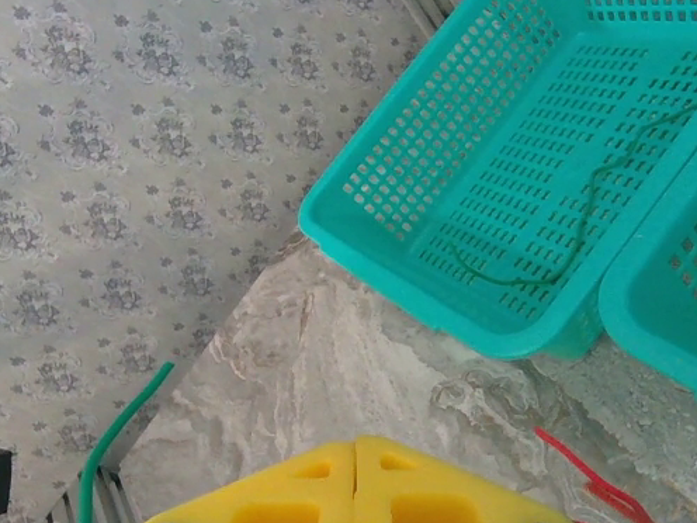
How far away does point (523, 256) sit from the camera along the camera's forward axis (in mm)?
424

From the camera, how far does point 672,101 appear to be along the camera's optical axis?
41.4 centimetres

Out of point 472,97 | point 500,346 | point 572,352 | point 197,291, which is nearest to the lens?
point 500,346

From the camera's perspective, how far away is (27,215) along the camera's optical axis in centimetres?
54.5

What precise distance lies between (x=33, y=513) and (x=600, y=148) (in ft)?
2.368

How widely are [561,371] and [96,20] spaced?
521mm

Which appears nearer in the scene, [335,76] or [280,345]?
[280,345]

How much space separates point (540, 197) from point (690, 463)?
22.3 cm

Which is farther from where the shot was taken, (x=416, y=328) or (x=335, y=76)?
(x=335, y=76)

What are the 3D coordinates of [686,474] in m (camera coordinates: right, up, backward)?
(0.180, -0.113, -0.290)

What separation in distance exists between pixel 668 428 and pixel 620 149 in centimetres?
21.5

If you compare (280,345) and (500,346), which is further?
(280,345)

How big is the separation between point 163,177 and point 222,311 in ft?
0.617

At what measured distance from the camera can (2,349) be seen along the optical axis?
0.569 m

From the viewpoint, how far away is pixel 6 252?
0.545 meters

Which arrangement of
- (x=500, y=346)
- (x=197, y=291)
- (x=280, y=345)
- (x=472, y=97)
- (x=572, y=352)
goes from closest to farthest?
(x=500, y=346)
(x=572, y=352)
(x=472, y=97)
(x=280, y=345)
(x=197, y=291)

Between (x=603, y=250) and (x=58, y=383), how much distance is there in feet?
1.916

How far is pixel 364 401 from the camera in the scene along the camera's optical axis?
0.450 meters

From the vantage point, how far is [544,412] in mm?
355

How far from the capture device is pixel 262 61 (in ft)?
2.076

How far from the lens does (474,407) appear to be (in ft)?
1.272

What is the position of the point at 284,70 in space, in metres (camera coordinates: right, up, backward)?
(-0.076, 0.227, -0.652)

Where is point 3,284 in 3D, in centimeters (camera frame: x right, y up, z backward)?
(-35.0, -2.3, -55.2)
